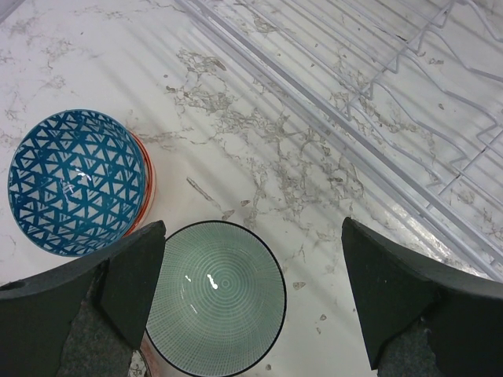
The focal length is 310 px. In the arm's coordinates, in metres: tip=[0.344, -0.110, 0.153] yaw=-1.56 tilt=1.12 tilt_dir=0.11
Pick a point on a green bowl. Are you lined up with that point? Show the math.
Green bowl: pixel (218, 309)
Going straight down, the gripper lands at: (284, 244)
Gap right in the image ≈ -0.057 m
Gap up in the image ≈ -0.056 m
Image right, in the arm's axes = (cos(yaw), sin(yaw)) = (cos(-1.56), sin(-1.56)) = (0.011, -1.000)
Image up, in the arm's axes = (-sin(yaw), cos(yaw)) = (1.000, 0.011)
Move = gap right · image right + gap up · image up = -0.057 · (0.011, -1.000) + (-0.056) · (1.000, 0.011) = (-0.057, 0.056) m
Goal = tip + move = (0.344, -0.110) + (-0.057, 0.056) = (0.287, -0.054) m
Length of the move = √((-0.057)² + 0.056²) = 0.080 m
Lined up (within 0.02 m)? 0.080 ≥ 0.02, so no
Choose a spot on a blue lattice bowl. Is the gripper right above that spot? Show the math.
Blue lattice bowl: pixel (77, 170)
Going straight down, the gripper lands at: (284, 244)
Gap right in the image ≈ -0.187 m
Gap up in the image ≈ 0.067 m
Image right, in the arm's axes = (cos(yaw), sin(yaw)) = (cos(-1.56), sin(-1.56)) = (0.011, -1.000)
Image up, in the arm's axes = (-sin(yaw), cos(yaw)) = (1.000, 0.011)
Move = gap right · image right + gap up · image up = -0.187 · (0.011, -1.000) + 0.067 · (1.000, 0.011) = (0.065, 0.188) m
Goal = tip + move = (0.344, -0.110) + (0.065, 0.188) = (0.409, 0.078) m
Length of the move = √(0.065² + 0.188²) = 0.199 m
Lined up (within 0.02 m)? 0.199 ≥ 0.02, so no
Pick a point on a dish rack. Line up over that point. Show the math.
Dish rack: pixel (395, 78)
Going straight down, the gripper lands at: (284, 244)
Gap right in the image ≈ 0.113 m
Gap up in the image ≈ 0.156 m
Image right, in the arm's axes = (cos(yaw), sin(yaw)) = (cos(-1.56), sin(-1.56)) = (0.011, -1.000)
Image up, in the arm's axes = (-sin(yaw), cos(yaw)) = (1.000, 0.011)
Move = gap right · image right + gap up · image up = 0.113 · (0.011, -1.000) + 0.156 · (1.000, 0.011) = (0.157, -0.111) m
Goal = tip + move = (0.344, -0.110) + (0.157, -0.111) = (0.501, -0.221) m
Length of the move = √(0.157² + (-0.111)²) = 0.192 m
Lined up already (within 0.02 m)? 0.192 ≥ 0.02, so no
